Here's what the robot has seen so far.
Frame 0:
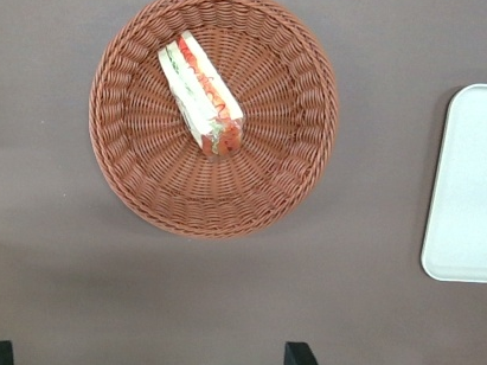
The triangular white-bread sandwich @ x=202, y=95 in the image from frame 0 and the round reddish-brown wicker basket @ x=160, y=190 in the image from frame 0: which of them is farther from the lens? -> the round reddish-brown wicker basket
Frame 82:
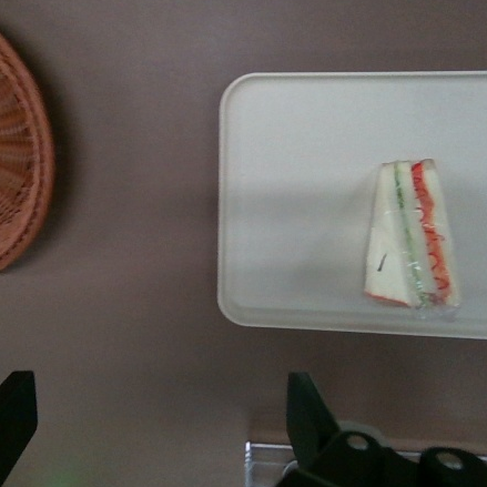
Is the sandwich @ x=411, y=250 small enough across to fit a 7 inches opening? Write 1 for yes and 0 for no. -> 1
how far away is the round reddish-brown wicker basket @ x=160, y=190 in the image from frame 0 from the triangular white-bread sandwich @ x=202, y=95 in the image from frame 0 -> 6.1 inches
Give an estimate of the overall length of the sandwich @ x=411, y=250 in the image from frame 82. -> 5.3 inches
